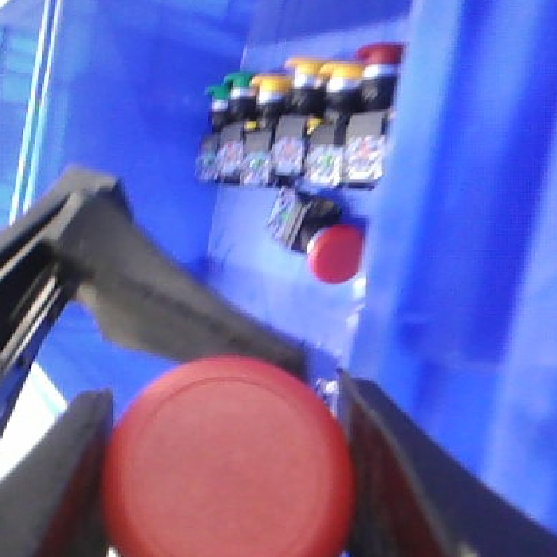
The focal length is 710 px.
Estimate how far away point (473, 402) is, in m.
0.193
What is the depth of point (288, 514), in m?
0.098
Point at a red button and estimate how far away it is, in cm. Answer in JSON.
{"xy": [231, 482], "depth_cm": 10.1}
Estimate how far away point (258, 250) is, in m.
0.545
